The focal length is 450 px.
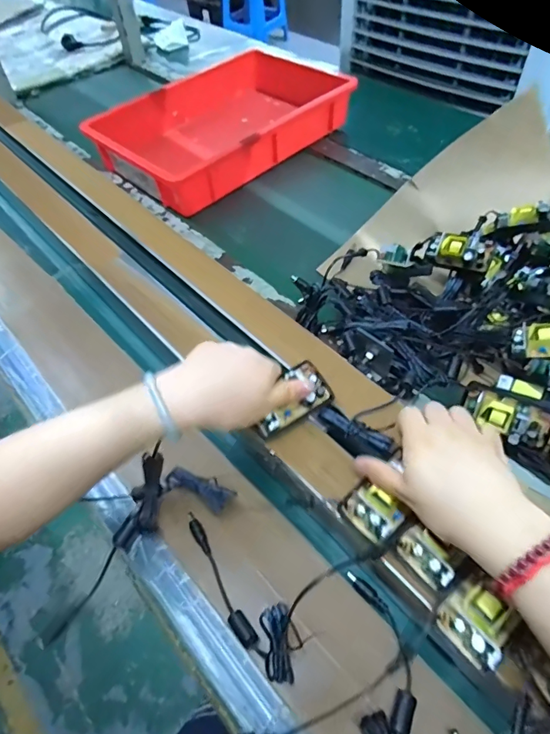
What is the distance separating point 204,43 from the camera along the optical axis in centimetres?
131.8

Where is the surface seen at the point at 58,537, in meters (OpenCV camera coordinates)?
(-0.559, 0.439, 1.151)

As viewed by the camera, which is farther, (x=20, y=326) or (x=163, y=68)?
(x=163, y=68)

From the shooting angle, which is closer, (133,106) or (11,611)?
(133,106)

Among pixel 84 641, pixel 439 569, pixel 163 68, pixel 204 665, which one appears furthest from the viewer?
pixel 163 68

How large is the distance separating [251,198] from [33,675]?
43.25 inches

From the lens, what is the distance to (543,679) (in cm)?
28.5

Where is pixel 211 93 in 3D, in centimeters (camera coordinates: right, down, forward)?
(-13.7, -59.1, 96.4)

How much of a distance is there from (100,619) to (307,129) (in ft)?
3.725

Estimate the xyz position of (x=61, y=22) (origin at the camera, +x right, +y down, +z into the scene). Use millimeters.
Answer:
(-628, -1015, 1315)

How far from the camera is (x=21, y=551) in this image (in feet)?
3.710

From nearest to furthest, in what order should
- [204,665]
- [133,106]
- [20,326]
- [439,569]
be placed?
[439,569], [204,665], [20,326], [133,106]

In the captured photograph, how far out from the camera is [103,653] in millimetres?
997

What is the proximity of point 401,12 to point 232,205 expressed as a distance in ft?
2.345

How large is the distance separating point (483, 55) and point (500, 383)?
0.874 metres

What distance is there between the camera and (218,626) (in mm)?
360

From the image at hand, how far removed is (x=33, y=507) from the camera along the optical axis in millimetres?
335

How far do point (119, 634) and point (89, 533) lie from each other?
0.850 ft

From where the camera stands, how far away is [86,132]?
78.0 centimetres

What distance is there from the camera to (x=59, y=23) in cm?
130.9

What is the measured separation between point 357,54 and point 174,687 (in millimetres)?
1558

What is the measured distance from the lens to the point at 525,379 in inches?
18.13

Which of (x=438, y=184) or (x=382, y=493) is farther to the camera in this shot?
(x=438, y=184)
